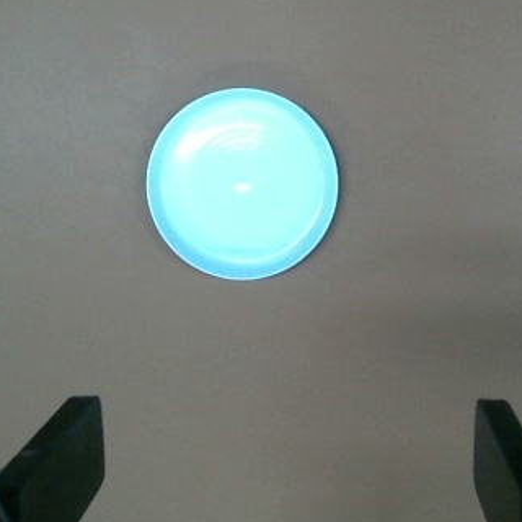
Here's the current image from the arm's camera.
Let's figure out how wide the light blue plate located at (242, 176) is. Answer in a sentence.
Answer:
The width across the light blue plate located at (242, 176) works out to 19 centimeters.
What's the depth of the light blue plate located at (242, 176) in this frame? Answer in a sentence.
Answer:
The distance between the lens and the light blue plate located at (242, 176) is 63 centimeters.
